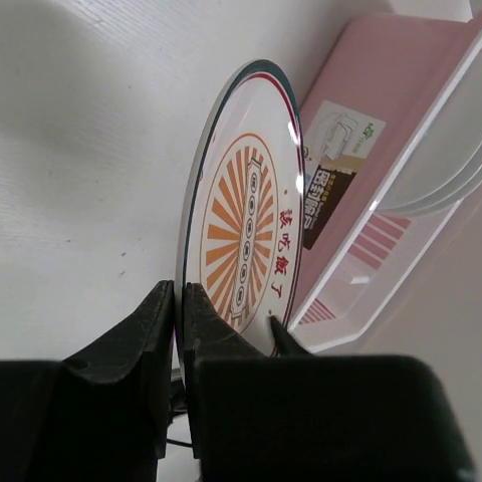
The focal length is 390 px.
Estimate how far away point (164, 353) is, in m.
0.105
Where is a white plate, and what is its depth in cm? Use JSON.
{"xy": [459, 128], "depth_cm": 34.6}
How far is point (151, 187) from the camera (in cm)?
38.8
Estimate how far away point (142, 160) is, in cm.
36.3
